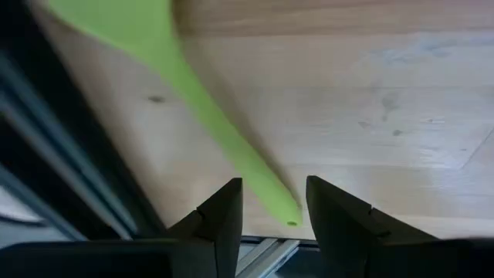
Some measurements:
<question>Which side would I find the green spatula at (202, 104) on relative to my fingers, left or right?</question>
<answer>It's left for the green spatula at (202, 104).</answer>
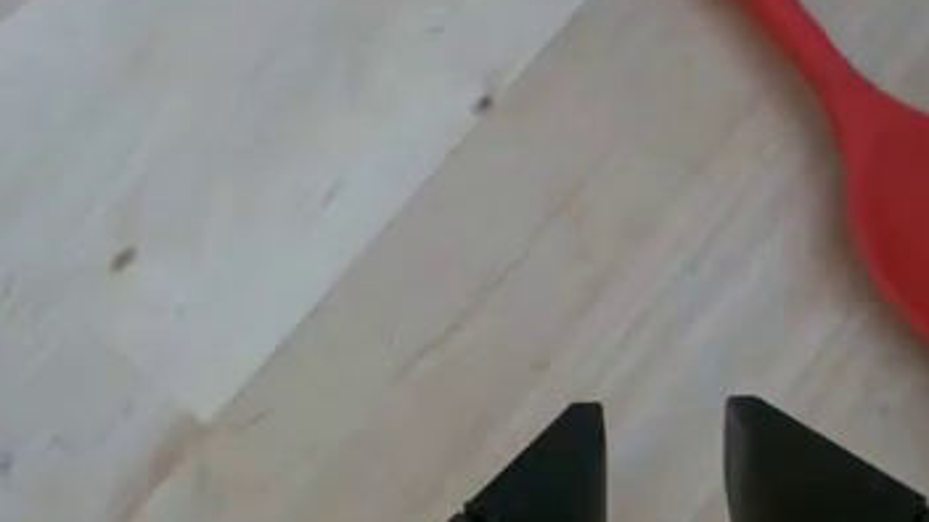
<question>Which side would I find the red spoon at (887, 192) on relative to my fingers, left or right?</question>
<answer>It's right for the red spoon at (887, 192).</answer>
